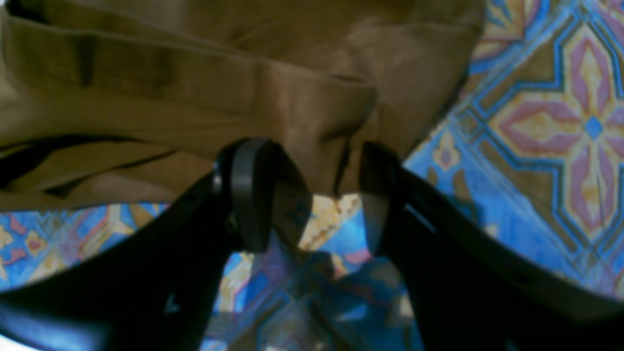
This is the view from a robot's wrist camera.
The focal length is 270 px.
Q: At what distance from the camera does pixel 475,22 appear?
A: 4in.
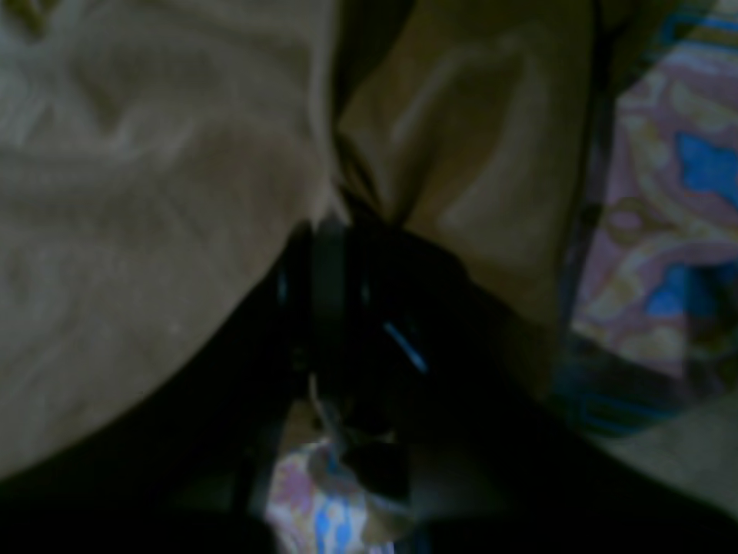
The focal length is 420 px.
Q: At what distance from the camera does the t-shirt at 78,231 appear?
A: 6in.
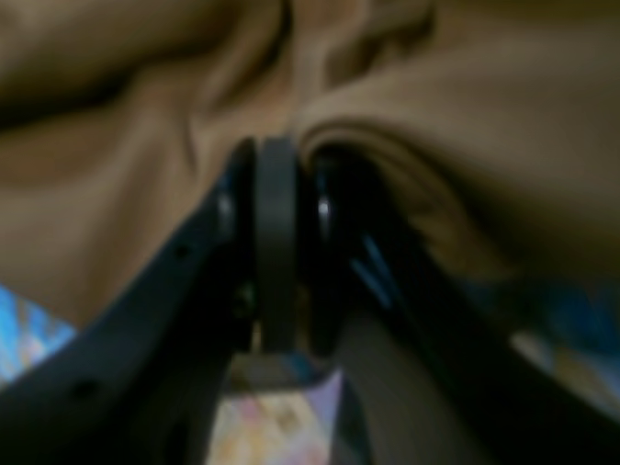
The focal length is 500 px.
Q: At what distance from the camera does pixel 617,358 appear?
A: 7in.
